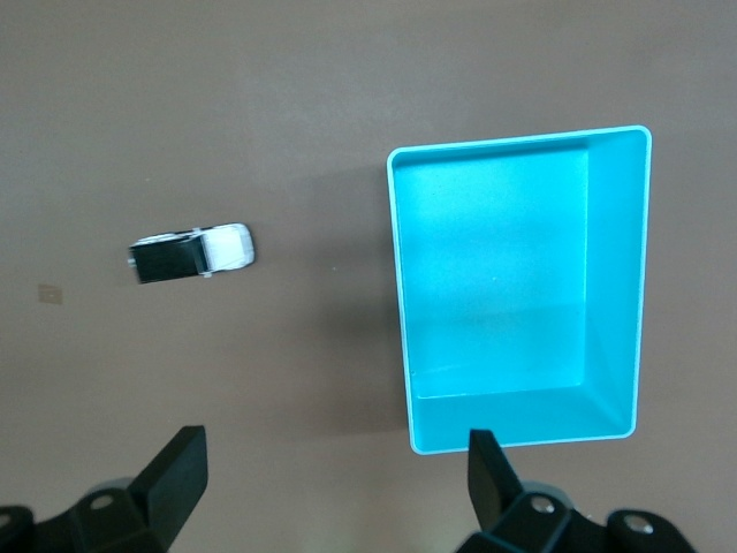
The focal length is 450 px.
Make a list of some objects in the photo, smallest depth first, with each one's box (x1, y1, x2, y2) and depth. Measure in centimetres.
white toy car: [129, 224, 254, 283]; 49.3 cm
blue plastic bin: [387, 126, 652, 454]; 52.8 cm

